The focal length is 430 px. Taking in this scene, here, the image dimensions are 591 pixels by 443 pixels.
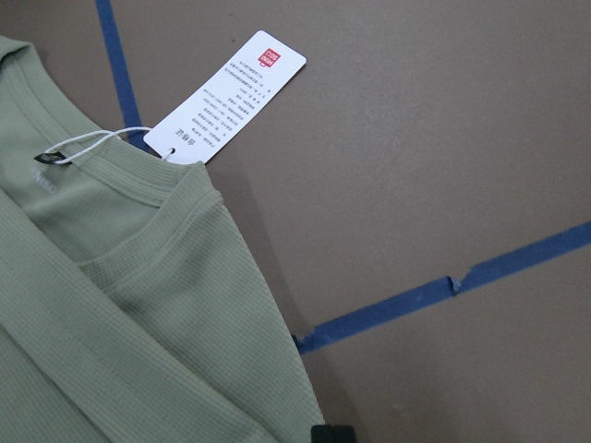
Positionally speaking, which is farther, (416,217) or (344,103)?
(344,103)

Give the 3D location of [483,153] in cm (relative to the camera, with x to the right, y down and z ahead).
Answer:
(9.7, -3.4, 22.1)

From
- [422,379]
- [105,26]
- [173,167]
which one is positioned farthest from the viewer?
[105,26]

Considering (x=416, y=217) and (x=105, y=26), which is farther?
(x=105, y=26)

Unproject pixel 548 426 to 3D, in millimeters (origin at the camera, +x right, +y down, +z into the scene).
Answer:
(105, 87, 178)

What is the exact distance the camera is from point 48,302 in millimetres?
212

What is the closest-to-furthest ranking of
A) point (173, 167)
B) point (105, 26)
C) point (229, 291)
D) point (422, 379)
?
point (422, 379)
point (229, 291)
point (173, 167)
point (105, 26)

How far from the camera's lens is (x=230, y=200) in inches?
9.06

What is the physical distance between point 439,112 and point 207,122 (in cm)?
13.1

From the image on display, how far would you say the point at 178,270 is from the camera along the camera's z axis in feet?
0.711

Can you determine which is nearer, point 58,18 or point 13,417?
point 13,417

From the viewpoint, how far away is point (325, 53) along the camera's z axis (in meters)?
0.255

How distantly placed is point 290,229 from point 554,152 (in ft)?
0.456

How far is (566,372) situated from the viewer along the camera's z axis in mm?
182

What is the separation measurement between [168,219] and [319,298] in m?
0.089

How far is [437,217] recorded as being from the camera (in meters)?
0.212

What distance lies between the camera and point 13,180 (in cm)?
25.1

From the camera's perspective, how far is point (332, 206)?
8.69 inches

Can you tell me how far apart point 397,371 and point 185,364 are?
0.319ft

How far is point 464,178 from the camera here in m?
0.218

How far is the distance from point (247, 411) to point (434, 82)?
196mm

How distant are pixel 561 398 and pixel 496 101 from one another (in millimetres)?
149

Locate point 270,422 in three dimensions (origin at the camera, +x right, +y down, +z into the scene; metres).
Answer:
(-0.011, 0.087, 0.184)
